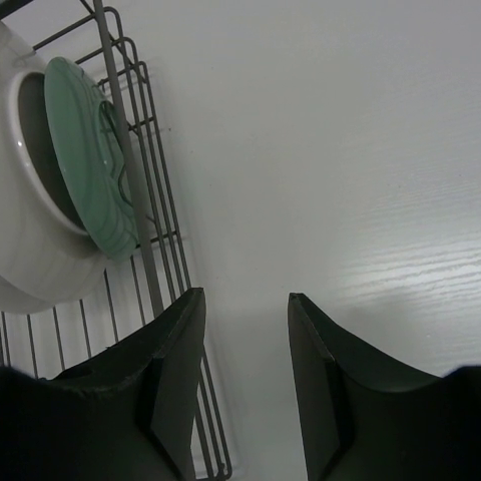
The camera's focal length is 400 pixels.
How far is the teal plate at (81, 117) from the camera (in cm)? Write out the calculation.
Physical size: about 13.4 cm
Edges: (71, 63), (107, 256)
Size in pixels = sqrt((107 - 71)^2 + (256 - 63)^2) = 196 px
Depth = focal length * physical size / size in pixels = 400 * 13.4 / 196 = 27.3 cm
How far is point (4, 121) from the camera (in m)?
0.219
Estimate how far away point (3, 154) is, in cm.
21.4
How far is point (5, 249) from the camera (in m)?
0.214
